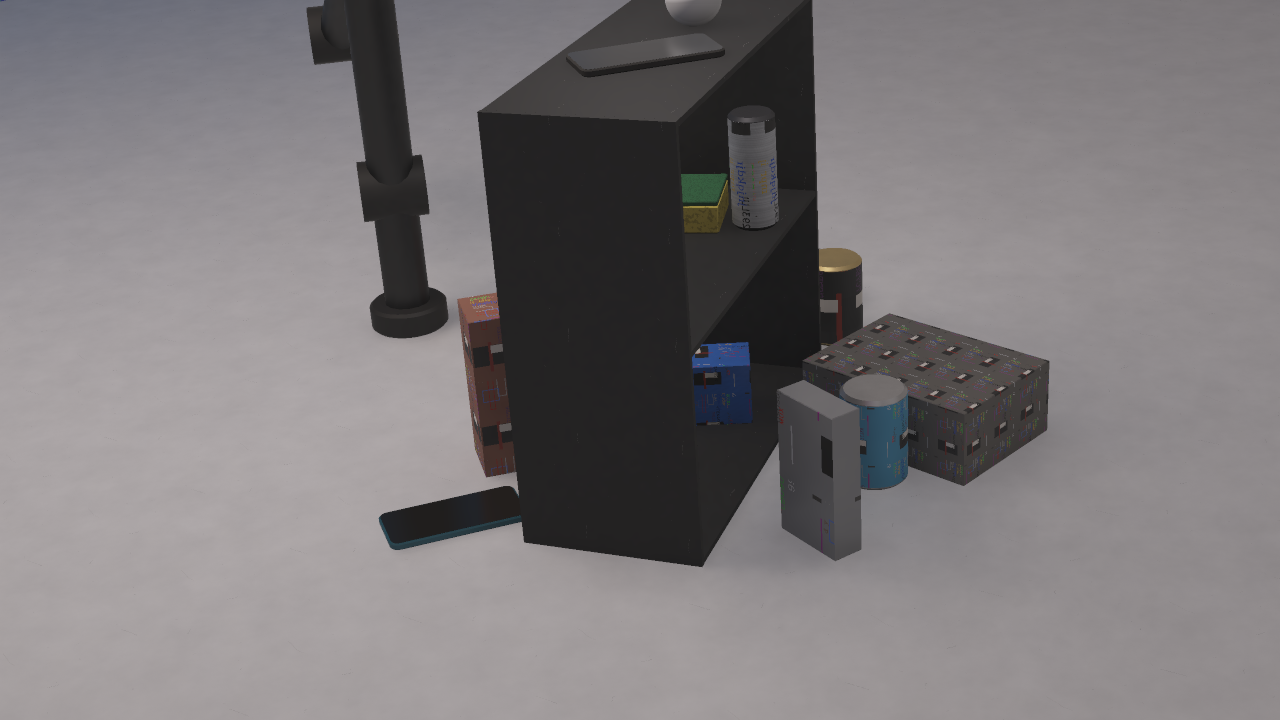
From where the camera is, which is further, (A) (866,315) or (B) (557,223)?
(A) (866,315)

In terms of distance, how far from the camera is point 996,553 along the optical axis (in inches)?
73.54

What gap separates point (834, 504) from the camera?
6.054ft

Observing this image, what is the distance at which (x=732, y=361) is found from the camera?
2.13 meters

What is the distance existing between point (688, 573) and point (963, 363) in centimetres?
43.2

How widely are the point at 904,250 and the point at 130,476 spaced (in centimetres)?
113.0

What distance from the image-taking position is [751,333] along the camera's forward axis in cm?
228.1

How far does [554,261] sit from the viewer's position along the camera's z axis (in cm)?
178.6

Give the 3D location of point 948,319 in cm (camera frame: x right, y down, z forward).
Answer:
(40.7, -5.3, 239.4)

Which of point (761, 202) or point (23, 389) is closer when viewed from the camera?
point (761, 202)

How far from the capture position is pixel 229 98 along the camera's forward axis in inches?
139.55

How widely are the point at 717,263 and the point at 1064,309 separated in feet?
2.08

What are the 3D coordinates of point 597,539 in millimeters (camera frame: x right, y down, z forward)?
(-45, 189, 1914)

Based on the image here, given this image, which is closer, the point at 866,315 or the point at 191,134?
the point at 866,315

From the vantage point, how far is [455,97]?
345.0 cm

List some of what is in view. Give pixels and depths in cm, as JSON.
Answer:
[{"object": "can", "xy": [880, 428], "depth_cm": 196.4}, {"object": "phone", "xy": [644, 55], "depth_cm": 185.5}]

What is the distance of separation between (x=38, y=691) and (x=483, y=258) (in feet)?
3.64

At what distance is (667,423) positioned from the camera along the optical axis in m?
1.82
